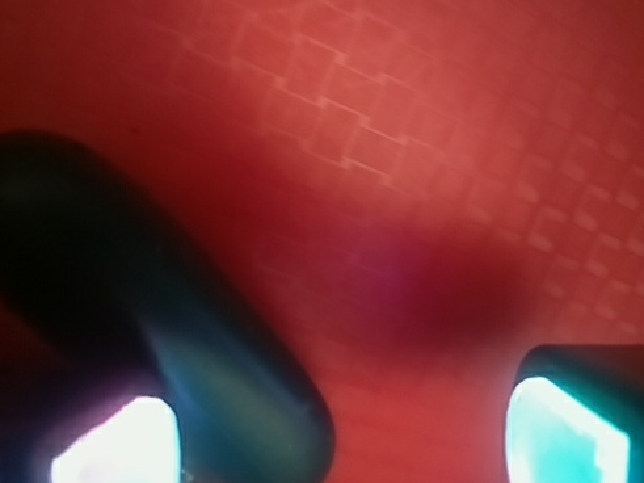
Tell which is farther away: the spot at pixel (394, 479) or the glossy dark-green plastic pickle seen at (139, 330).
spot at pixel (394, 479)

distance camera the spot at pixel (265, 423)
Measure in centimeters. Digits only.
8

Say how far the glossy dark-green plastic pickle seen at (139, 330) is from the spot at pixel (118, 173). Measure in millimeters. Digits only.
28

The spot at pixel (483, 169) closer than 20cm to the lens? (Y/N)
Y

